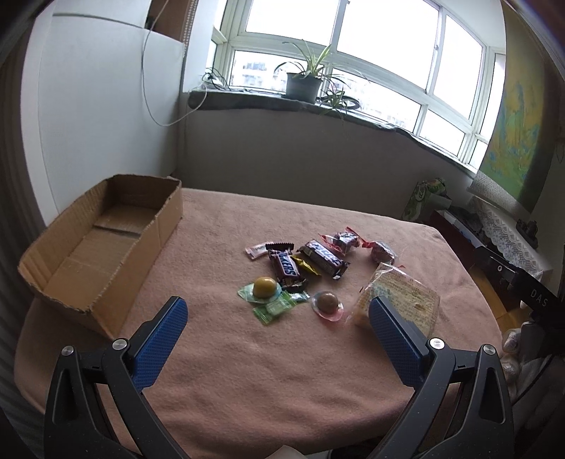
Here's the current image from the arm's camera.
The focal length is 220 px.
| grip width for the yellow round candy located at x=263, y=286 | 27mm |
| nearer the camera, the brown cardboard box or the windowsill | the brown cardboard box |
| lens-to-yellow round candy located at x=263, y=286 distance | 249mm |
